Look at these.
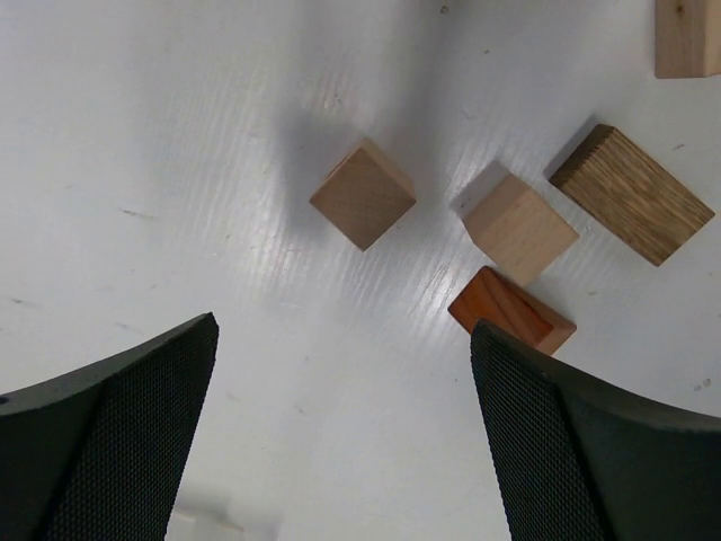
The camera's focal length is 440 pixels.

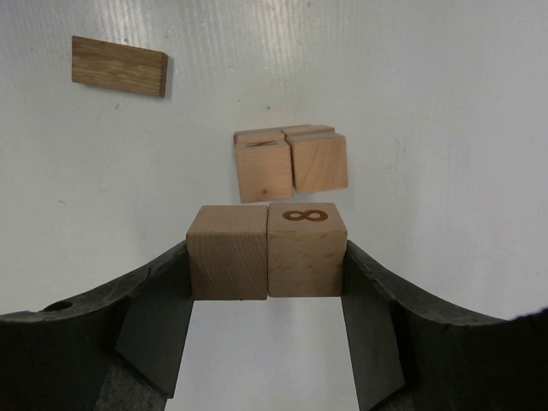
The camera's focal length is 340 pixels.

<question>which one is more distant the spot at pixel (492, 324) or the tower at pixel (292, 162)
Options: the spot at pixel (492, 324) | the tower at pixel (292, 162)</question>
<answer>the tower at pixel (292, 162)</answer>
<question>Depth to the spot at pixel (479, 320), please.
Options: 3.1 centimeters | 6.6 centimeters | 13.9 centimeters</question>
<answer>6.6 centimeters</answer>
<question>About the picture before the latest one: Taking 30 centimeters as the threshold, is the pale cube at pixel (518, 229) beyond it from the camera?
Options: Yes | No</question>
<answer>No</answer>
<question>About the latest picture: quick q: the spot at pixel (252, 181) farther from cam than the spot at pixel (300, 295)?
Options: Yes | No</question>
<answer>Yes</answer>
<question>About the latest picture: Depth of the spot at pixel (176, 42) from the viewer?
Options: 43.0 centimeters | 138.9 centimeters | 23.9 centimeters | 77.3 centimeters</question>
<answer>23.9 centimeters</answer>
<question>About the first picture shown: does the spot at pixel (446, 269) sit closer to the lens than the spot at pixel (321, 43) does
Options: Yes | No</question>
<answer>No</answer>
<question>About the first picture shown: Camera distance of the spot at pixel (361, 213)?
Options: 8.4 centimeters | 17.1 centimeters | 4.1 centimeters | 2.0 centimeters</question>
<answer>17.1 centimeters</answer>
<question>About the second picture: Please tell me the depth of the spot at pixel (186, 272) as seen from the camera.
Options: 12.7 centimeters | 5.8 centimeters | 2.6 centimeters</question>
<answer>12.7 centimeters</answer>
